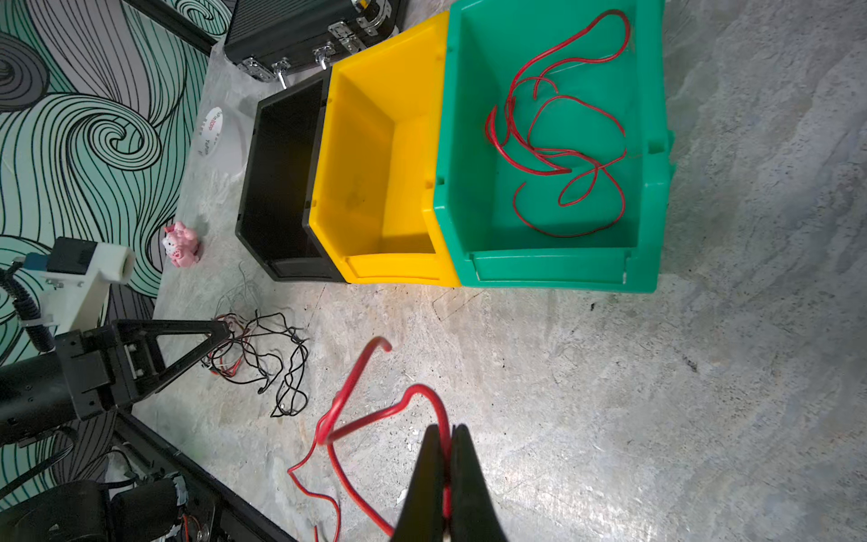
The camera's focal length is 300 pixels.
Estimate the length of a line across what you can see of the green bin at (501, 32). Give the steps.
True size: about 12.1 cm
Opposite edges: (439, 139), (671, 146)
Apparent size = sqrt((671 - 439)^2 + (146 - 139)^2) = 232 px
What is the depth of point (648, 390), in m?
0.186
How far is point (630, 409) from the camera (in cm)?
18.9
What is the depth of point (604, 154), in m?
0.216
